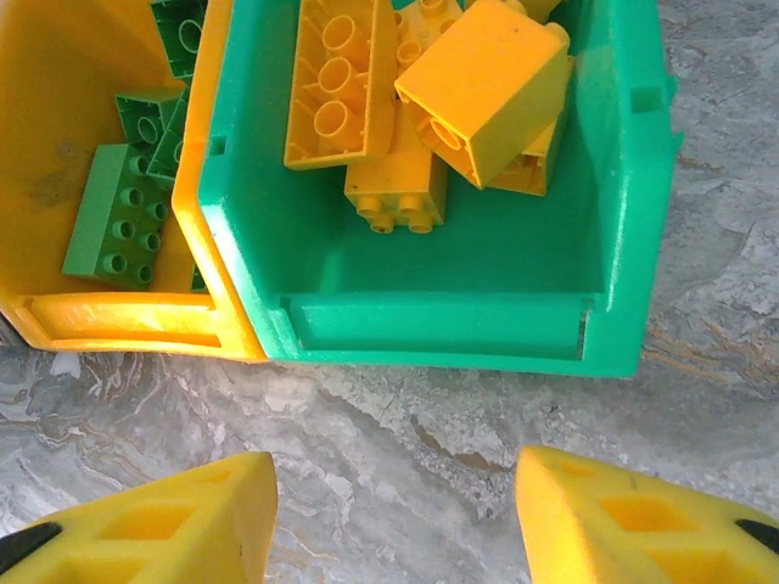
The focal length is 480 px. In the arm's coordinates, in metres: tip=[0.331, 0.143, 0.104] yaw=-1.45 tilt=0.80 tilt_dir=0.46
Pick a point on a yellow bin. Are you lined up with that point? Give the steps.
Yellow bin: at (71, 54)
Going straight down, the gripper lands at: (474, 457)
Error right in the image ≈ -0.151 m
Error up in the image ≈ 0.169 m
Image right, in the arm's axes = (cos(yaw), sin(yaw)) = (cos(-1.45), sin(-1.45)) = (0.121, -0.993)
Image up, in the arm's axes = (-sin(yaw), cos(yaw)) = (0.993, 0.121)
Move = error right × image right + error up × image up = -0.151 × (0.121, -0.993) + 0.169 × (0.993, 0.121) = (0.150, 0.170) m
Goal = tip + move = (0.331, 0.143) + (0.150, 0.170) = (0.481, 0.313) m
Distance to move = √(0.150² + 0.170²) = 0.227 m
Lined up (within 0.02 m)? 0.227 ≥ 0.02, so no
